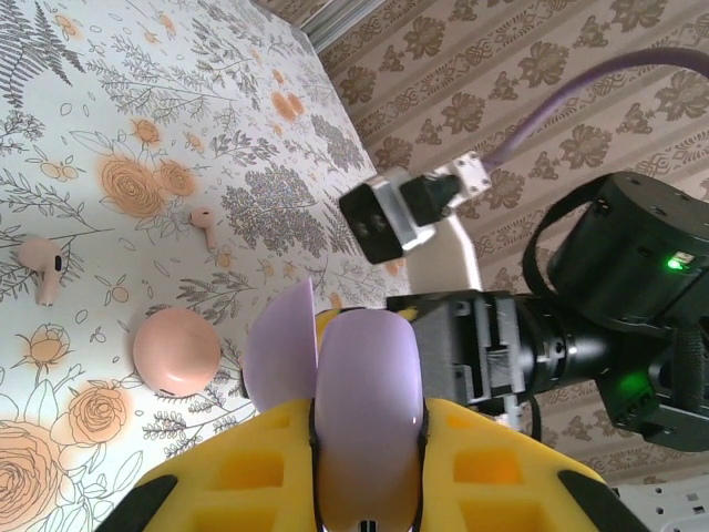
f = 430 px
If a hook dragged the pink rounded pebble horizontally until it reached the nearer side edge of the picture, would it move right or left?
left
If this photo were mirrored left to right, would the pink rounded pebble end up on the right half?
yes
